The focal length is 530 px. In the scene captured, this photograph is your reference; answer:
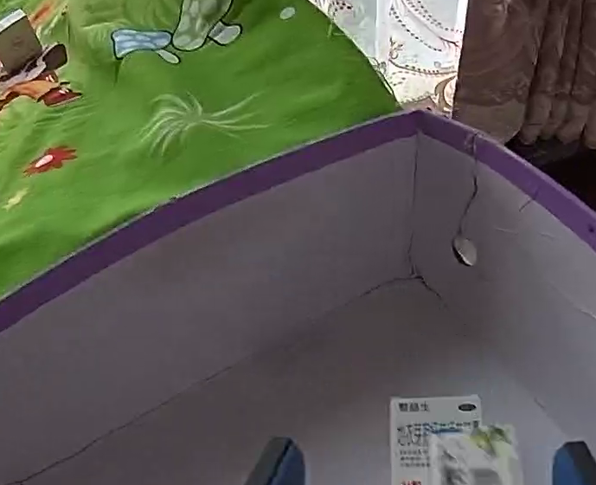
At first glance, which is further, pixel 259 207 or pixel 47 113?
pixel 47 113

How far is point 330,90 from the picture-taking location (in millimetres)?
272

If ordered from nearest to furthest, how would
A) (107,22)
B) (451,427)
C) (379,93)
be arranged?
1. (451,427)
2. (379,93)
3. (107,22)

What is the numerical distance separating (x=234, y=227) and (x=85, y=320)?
0.080 meters

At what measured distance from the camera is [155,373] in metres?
0.266

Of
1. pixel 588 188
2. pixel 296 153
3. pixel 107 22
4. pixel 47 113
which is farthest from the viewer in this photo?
pixel 588 188

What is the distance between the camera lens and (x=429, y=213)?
27.6cm

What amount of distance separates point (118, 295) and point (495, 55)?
2.792ft

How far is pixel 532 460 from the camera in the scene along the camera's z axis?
0.740 feet

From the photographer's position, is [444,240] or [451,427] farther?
[444,240]

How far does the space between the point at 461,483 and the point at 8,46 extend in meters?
0.491

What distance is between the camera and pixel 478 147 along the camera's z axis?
0.223 m

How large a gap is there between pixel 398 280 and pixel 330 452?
115 mm

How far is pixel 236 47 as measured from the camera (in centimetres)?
31.6

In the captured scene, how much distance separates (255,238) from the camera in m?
0.247

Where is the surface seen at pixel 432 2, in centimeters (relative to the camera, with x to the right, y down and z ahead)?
(22.1, -44.4, 88.3)

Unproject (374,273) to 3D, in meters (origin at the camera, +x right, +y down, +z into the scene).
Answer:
(0.044, 0.018, 0.303)

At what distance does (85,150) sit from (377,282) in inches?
7.43

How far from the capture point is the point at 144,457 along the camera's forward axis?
0.860 feet

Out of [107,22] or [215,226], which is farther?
[107,22]

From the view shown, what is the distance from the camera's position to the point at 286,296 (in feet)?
0.922

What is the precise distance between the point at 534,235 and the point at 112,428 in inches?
9.43

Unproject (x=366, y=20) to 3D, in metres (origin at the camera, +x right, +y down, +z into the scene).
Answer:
(0.098, -0.377, 0.845)
